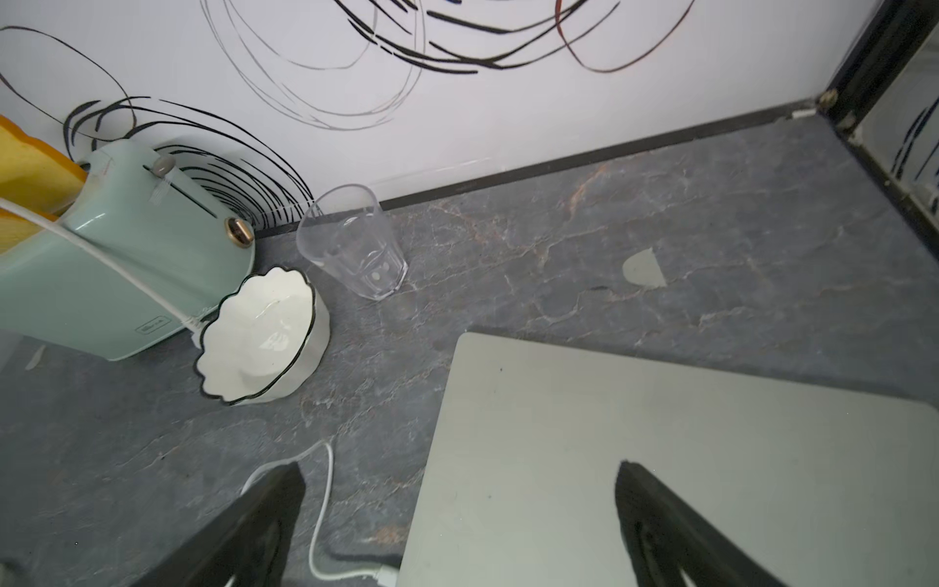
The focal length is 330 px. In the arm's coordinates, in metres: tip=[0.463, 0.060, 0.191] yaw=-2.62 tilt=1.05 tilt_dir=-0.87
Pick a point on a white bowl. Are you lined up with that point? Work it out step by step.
White bowl: at (265, 341)
Where the gripper would land, going straight down: (532, 501)
Gap right in the image ≈ -0.281 m
Gap up in the image ≈ 0.144 m
Image right, in the arm's axes = (cos(yaw), sin(yaw)) = (cos(-2.62), sin(-2.62)) = (-0.867, -0.498)
Image up, in the arm's axes = (-sin(yaw), cos(yaw)) = (0.498, -0.867)
Move = gap right × image right + gap up × image up = -0.281 × (-0.867, -0.498) + 0.144 × (0.498, -0.867) = (0.315, 0.015) m
Goal = tip + move = (0.463, 0.060) + (0.315, 0.015) = (0.778, 0.075) m
Distance to move = √(0.315² + 0.015²) = 0.315 m
Lined up (within 0.02 m)? 0.315 ≥ 0.02, so no
